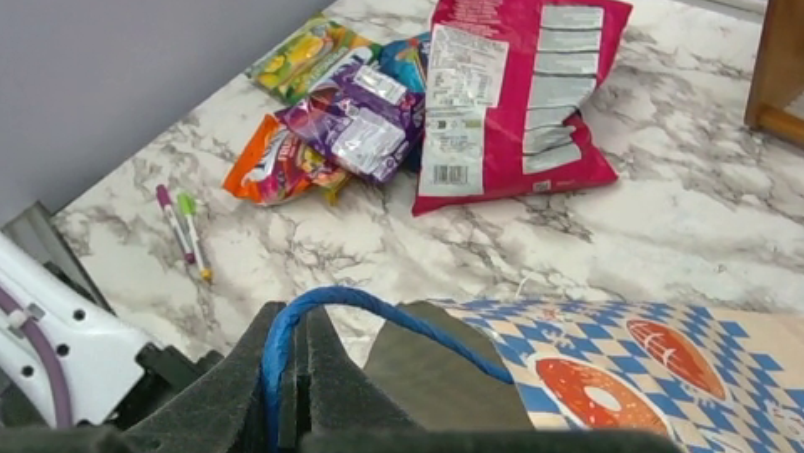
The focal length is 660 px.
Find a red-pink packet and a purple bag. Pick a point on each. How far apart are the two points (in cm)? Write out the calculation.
Red-pink packet: pixel (521, 54), depth ≈ 65.3 cm
Purple bag: pixel (360, 118), depth ≈ 69.3 cm
Gap in the image plane ≈ 16.7 cm
Depth gap = 69.3 - 65.3 = 4.0 cm
Total distance = √(gap in the image plane² + depth gap²) = √(16.7² + 4.0²) = 17.2 cm
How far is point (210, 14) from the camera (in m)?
0.899
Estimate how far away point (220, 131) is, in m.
0.868
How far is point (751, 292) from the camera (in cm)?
51.5
